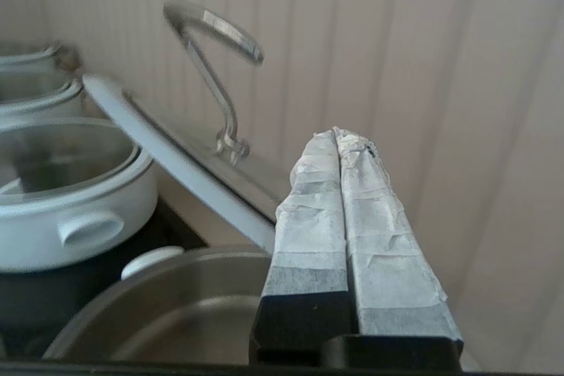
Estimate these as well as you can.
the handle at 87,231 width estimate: 4.9 centimetres
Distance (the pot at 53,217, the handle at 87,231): 4.6 centimetres
